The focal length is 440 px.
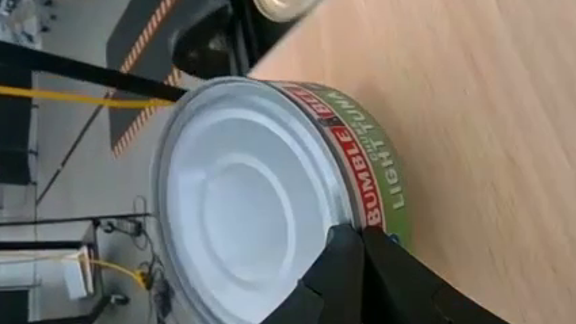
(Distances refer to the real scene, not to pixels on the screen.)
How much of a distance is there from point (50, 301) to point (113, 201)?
3.102 feet

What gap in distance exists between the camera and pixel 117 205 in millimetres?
2763

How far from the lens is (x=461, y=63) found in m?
0.138

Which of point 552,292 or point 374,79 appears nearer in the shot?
point 552,292

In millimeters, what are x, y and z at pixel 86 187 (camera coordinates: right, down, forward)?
(-1432, 185, 3252)

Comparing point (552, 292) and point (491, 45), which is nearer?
point (552, 292)

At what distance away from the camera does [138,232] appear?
2.452 meters

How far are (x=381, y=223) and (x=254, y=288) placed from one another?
4.7 cm

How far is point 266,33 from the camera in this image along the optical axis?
29.2 centimetres

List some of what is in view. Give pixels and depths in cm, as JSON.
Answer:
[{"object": "white-topped tuna tin", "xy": [250, 212], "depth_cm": 13.8}, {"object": "light-brown shelf board", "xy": [567, 122], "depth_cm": 11.2}]

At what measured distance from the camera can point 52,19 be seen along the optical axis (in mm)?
4641

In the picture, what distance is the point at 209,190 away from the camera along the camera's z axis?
14.9cm

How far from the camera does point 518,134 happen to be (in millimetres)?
122

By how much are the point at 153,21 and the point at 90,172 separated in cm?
126.0

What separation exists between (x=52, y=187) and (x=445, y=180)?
14.176 ft

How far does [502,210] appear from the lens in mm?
123

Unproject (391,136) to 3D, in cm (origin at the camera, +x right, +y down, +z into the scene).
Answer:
(3.8, -0.9, 15.8)

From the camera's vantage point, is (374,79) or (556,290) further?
(374,79)
